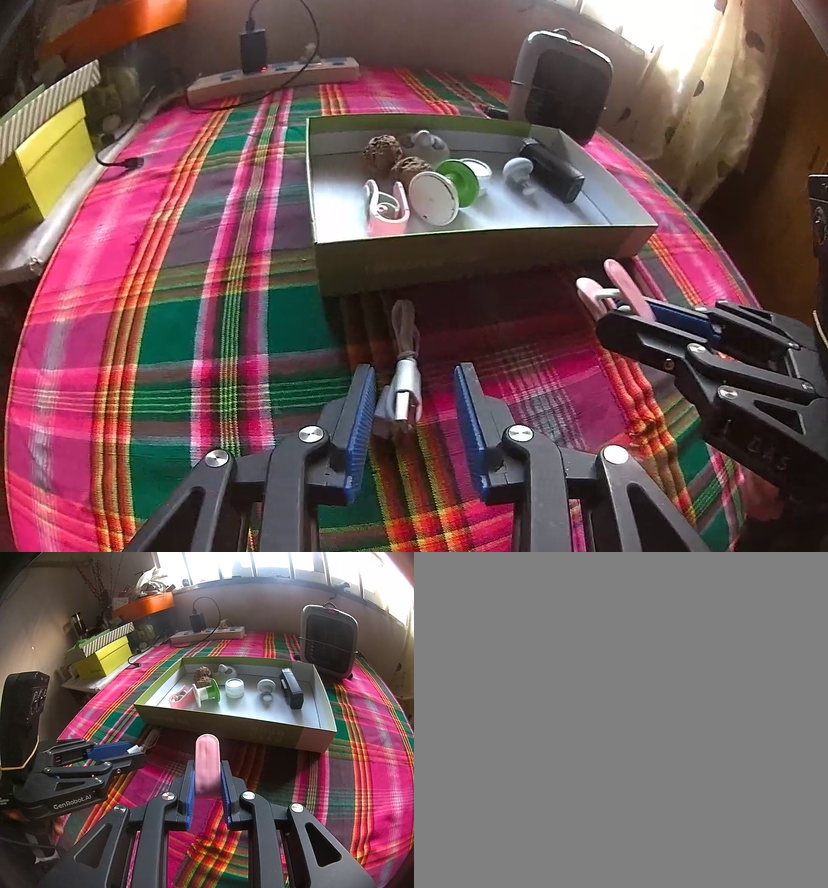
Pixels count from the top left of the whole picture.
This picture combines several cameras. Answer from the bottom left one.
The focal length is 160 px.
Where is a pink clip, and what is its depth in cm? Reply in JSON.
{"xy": [207, 759], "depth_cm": 10.9}
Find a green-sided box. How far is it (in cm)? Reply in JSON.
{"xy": [233, 730], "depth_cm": 16.3}
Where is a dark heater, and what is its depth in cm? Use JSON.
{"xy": [328, 640], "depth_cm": 18.3}
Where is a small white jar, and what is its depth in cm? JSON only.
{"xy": [234, 688], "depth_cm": 21.3}
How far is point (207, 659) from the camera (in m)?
0.269
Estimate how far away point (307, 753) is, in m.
0.144
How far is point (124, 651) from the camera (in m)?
0.478
